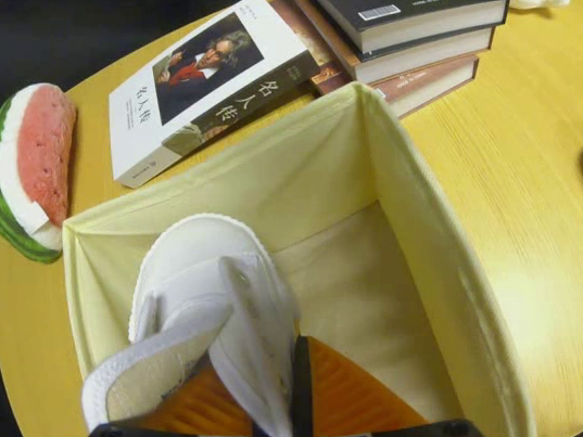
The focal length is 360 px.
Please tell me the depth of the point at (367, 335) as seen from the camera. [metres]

0.277 m

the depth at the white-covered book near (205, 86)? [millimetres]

340 mm

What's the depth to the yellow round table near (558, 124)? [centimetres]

29.5 cm

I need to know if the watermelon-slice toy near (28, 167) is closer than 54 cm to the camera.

Yes

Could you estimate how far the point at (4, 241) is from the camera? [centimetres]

47.3 cm

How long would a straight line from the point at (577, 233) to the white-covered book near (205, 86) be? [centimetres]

41.1 cm

